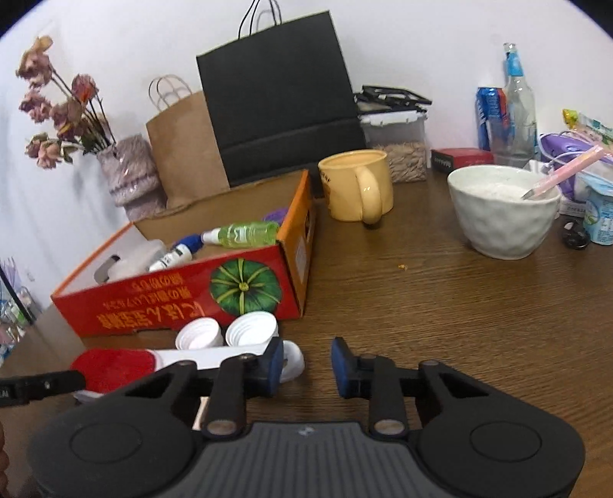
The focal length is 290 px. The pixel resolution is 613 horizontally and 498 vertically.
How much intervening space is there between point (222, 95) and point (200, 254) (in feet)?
0.933

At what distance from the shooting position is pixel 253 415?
16.5cm

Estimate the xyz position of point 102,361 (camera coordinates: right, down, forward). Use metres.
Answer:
(-0.178, 0.074, 0.192)

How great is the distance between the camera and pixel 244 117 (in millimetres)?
429

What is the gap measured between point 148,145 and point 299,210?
1.826ft

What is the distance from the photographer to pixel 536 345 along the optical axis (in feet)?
0.474

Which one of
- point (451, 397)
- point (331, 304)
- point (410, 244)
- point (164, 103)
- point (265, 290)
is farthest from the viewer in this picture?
point (164, 103)

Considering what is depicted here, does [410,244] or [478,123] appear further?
[478,123]

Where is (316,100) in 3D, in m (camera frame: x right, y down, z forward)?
(0.014, -0.280, 0.393)

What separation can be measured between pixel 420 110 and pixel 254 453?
0.482 m

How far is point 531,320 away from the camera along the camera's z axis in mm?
162

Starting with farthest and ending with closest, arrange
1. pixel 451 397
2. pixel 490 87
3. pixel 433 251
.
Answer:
1. pixel 490 87
2. pixel 433 251
3. pixel 451 397

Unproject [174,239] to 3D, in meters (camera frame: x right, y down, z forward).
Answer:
(-0.231, -0.064, 0.456)

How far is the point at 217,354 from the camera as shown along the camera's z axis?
16.7 cm

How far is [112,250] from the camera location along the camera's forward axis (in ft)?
1.252

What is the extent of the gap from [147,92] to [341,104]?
1.590 ft

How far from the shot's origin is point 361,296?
0.782 ft

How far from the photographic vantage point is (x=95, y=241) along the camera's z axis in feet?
2.655

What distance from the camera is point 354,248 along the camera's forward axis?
0.310 meters

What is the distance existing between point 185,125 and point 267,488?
24.46 inches

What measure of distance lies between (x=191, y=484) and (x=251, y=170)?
50.4 centimetres

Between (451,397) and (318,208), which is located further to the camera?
(318,208)

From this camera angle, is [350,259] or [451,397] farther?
[350,259]
